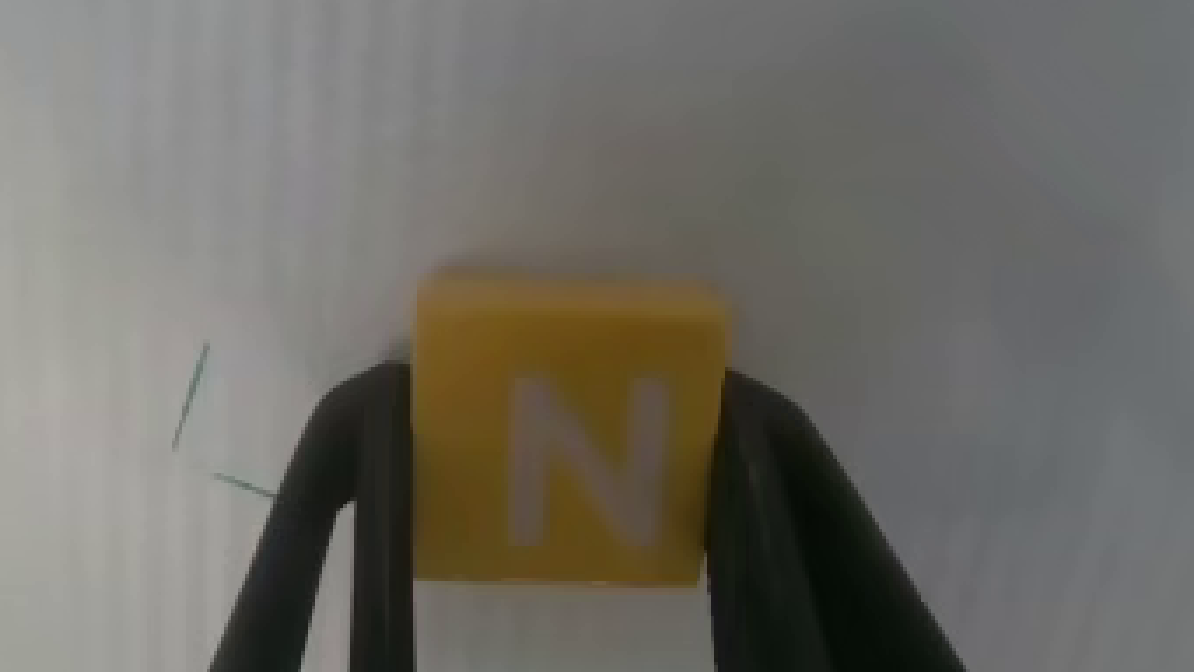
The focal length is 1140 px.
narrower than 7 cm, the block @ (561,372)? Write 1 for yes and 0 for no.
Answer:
1
